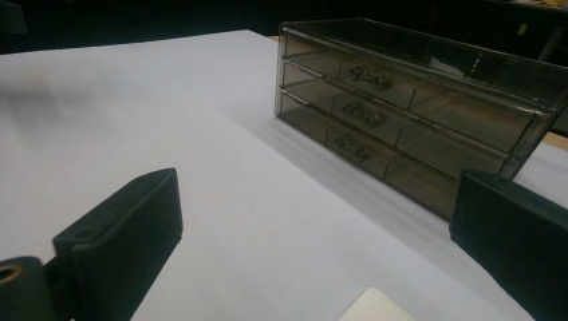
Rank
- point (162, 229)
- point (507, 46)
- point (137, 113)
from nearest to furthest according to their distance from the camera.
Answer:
point (162, 229)
point (137, 113)
point (507, 46)

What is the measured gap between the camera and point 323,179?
256 millimetres

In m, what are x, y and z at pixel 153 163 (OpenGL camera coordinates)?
(-0.117, -0.002, -0.261)

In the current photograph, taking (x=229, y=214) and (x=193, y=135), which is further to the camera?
(x=193, y=135)

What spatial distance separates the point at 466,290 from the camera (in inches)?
6.94

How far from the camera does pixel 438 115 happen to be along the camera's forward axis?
205mm

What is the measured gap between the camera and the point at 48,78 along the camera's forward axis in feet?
1.292

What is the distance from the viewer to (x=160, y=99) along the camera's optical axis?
0.367 m

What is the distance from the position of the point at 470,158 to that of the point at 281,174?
0.145m

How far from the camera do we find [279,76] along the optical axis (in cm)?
31.6

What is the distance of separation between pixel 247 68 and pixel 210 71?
0.193 ft

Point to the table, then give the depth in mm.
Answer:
[319,244], 200 mm

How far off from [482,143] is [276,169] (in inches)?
6.23

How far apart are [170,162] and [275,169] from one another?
95 mm

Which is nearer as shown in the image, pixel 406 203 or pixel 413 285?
pixel 413 285

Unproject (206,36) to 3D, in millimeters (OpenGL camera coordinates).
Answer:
(-166, 273, -632)

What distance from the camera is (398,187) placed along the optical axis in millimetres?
247

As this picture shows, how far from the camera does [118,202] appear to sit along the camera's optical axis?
0.070 metres
